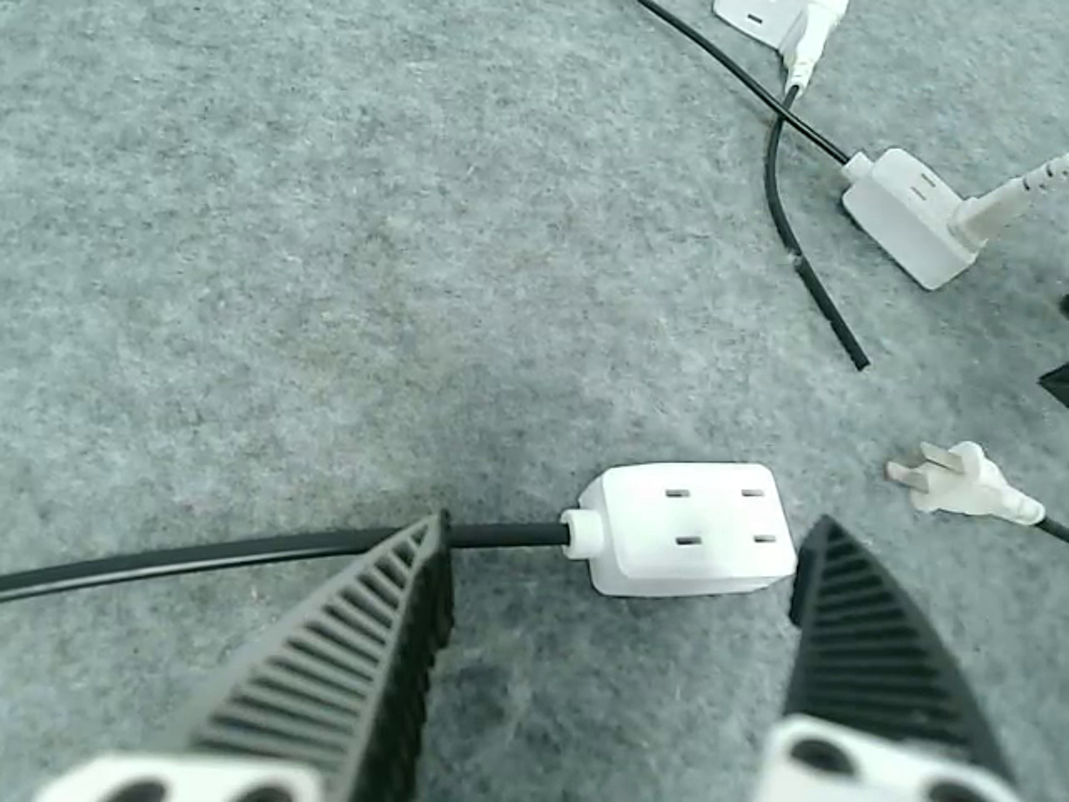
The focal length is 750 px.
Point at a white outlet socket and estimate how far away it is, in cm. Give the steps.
Location: (685, 532)
Edges: (680, 463), (680, 595)
Size in the image = 595 − 463 = 132 px
Physical size ≈ 3.2 cm
Distance from the camera = focal length × physical size ÷ size in the image = 750 × 3.2 ÷ 132 = 18.2 cm
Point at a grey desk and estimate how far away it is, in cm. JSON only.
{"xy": [253, 251], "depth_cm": 19.9}
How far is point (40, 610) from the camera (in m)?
0.147
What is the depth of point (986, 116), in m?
0.355
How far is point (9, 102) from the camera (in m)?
0.198
